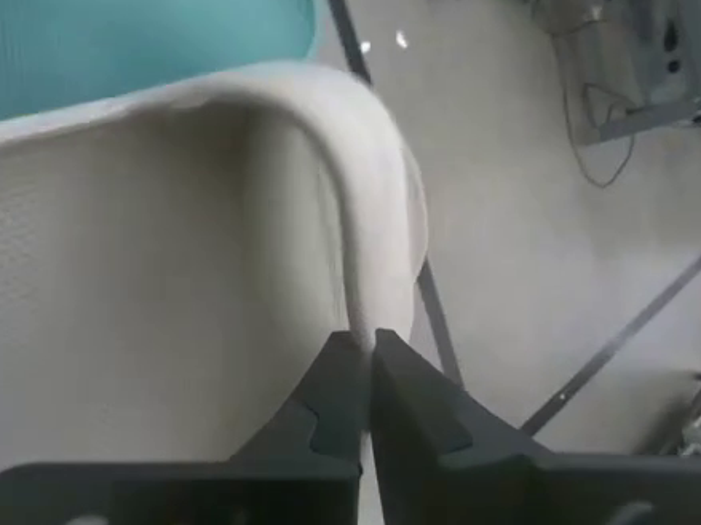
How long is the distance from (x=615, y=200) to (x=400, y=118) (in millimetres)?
1379

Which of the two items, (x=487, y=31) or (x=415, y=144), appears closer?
(x=415, y=144)

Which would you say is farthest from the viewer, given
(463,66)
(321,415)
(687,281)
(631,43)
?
(687,281)

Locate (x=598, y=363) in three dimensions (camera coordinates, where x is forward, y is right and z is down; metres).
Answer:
(2.276, 1.053, 0.430)

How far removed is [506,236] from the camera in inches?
76.67

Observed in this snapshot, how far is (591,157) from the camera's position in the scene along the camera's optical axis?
237.3 cm

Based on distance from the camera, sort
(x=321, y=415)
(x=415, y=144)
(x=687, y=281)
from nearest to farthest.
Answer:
(x=321, y=415)
(x=415, y=144)
(x=687, y=281)

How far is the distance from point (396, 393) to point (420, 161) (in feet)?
5.42

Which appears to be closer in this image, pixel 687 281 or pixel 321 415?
pixel 321 415

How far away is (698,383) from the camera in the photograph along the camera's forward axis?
2.90m

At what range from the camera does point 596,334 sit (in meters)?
2.29

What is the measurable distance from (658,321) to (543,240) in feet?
3.38

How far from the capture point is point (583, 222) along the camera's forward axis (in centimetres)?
229.6

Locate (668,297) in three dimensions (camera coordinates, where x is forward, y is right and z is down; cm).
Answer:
(276.4, 163.4, 18.1)

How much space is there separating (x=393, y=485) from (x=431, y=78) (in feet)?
5.94

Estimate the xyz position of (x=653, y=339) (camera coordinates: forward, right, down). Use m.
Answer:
(2.627, 1.485, 0.376)

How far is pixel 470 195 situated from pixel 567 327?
758mm

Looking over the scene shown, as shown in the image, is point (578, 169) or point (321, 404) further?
point (578, 169)

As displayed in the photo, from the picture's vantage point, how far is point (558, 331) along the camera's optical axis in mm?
2113

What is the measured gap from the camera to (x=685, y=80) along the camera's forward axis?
2325mm

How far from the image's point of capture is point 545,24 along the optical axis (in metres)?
2.21

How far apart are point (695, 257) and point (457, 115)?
2.02 meters

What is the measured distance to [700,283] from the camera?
9.914 feet
